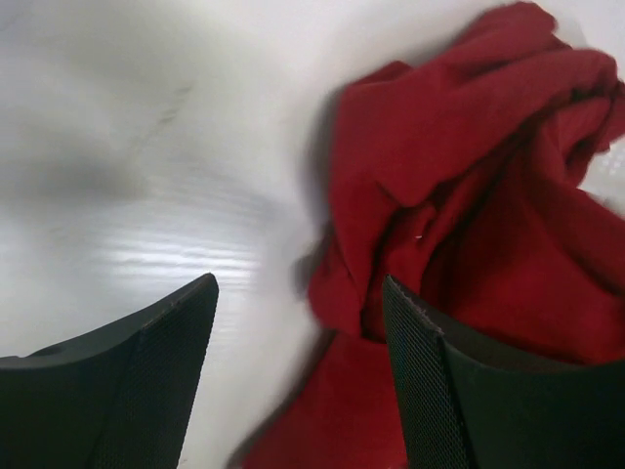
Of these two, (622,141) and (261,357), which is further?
(622,141)

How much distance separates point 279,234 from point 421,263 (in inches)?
3.76

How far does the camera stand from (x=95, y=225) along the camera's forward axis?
0.154 metres

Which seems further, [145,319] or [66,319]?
[66,319]

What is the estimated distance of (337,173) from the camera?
19.6 cm

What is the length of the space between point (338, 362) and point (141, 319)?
18.1 cm

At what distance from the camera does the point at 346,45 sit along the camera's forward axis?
0.194 m

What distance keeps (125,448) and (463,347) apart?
7.4cm

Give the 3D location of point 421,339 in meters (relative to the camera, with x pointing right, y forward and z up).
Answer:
(0.027, 0.094, -0.025)

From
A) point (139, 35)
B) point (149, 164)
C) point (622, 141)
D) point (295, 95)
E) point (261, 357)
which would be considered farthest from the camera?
point (622, 141)

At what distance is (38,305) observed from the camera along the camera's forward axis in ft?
0.504

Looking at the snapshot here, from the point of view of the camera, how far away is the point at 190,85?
0.154m

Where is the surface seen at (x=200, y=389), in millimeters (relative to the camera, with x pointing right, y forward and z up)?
(-68, 233, -92)

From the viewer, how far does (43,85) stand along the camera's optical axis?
125mm

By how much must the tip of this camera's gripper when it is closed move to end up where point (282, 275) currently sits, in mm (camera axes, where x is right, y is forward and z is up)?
(-12, 86, -6)

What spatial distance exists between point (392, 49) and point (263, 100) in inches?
3.45

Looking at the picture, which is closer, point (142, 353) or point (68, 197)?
point (142, 353)

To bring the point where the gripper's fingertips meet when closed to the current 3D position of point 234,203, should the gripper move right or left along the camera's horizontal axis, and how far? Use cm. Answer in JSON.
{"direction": "left", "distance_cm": 3.3}

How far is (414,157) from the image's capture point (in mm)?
214

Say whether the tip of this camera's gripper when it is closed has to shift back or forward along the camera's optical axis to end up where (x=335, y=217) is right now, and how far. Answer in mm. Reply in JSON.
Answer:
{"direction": "forward", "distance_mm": 57}

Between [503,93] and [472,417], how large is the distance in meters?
0.217

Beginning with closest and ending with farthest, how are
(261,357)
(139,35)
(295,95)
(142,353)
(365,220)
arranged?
(142,353) → (139,35) → (295,95) → (365,220) → (261,357)

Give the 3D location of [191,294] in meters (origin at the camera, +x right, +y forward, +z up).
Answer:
(-0.038, 0.120, -0.018)

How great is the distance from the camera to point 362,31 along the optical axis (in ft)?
0.644

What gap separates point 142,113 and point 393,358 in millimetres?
129

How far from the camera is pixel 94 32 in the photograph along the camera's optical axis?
0.128m

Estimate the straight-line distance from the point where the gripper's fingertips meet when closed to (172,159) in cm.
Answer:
7.5
